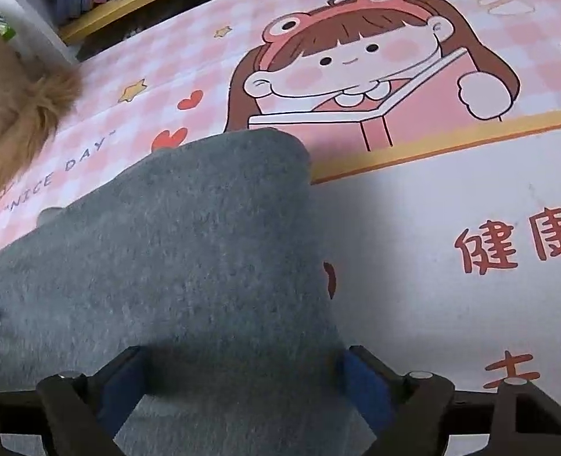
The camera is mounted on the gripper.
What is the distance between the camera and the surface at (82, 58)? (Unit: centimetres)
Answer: about 56.8 centimetres
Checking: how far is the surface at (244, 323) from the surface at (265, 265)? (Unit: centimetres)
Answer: about 2.1 centimetres
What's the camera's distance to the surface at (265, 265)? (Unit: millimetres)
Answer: about 145 millimetres
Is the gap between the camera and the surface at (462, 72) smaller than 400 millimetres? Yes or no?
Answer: yes
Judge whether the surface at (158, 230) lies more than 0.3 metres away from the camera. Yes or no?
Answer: no
